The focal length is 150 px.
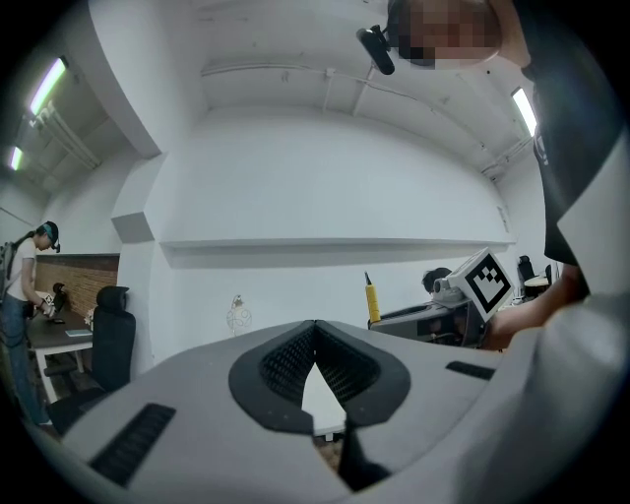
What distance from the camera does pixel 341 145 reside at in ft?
3.622

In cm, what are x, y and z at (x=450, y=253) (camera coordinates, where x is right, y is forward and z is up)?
(145.6, 125.4, -3.5)

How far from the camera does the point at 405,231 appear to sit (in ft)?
3.239

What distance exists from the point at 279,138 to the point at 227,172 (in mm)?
508

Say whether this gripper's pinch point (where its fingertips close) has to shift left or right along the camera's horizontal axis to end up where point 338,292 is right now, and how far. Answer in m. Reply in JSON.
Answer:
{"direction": "right", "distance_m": 0.158}

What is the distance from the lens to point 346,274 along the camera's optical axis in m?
1.017

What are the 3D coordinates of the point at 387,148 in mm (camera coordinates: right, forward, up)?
(727, 1207, 1008)

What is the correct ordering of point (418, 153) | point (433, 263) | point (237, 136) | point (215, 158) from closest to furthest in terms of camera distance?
1. point (215, 158)
2. point (237, 136)
3. point (433, 263)
4. point (418, 153)

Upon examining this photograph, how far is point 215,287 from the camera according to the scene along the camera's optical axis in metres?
0.850

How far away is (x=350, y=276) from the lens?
1018 millimetres

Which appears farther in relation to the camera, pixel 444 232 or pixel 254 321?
pixel 444 232

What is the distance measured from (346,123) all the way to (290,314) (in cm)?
177.9

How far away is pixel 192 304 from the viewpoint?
2.610ft

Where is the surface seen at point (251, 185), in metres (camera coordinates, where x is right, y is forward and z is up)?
(-0.406, 0.888, 0.425)

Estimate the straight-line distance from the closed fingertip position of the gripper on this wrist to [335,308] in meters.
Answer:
0.913

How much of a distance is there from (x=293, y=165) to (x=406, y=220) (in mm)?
926

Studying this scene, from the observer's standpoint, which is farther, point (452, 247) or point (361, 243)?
point (452, 247)

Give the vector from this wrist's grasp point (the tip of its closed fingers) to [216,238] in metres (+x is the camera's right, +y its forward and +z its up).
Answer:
(-0.573, 0.662, 0.120)

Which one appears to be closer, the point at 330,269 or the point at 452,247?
the point at 330,269

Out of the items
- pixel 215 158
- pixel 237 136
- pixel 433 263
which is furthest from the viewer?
pixel 433 263

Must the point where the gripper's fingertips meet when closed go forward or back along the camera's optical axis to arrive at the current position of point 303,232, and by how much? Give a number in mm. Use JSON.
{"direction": "forward", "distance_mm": 748}

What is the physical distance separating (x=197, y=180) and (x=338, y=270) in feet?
3.922

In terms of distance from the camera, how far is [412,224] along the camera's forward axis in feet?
3.340

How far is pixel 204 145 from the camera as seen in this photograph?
0.926m

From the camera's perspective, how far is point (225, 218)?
2.662 feet

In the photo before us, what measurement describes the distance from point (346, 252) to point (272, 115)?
1.447 metres

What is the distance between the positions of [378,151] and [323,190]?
778 millimetres
